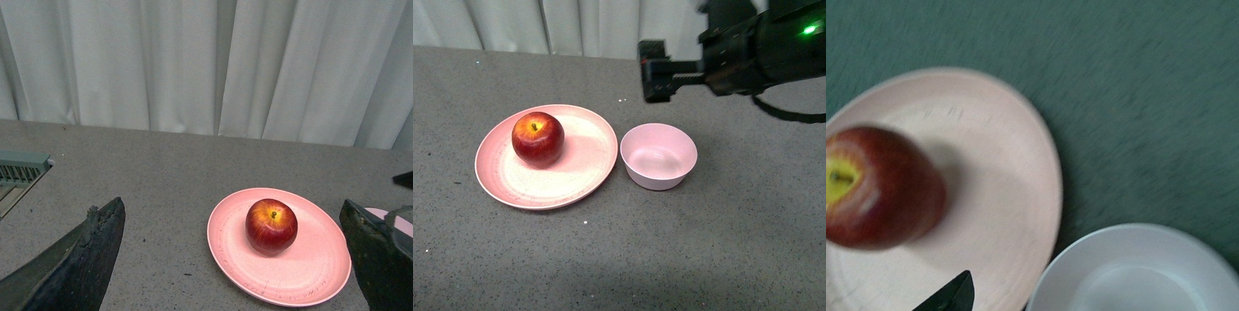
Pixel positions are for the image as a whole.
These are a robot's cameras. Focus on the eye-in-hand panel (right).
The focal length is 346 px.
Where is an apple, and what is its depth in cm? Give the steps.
Pixel: (869, 187)
Edges: (877, 128), (877, 250)
Size in pixels = 250 - 128 = 122 px
Physical size: about 7.4 cm
Distance = focal length * physical size / size in pixels = 346 * 7.4 / 122 = 21.0 cm
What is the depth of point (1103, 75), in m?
0.280
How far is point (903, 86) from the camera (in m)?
0.286
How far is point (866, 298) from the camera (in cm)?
24.9
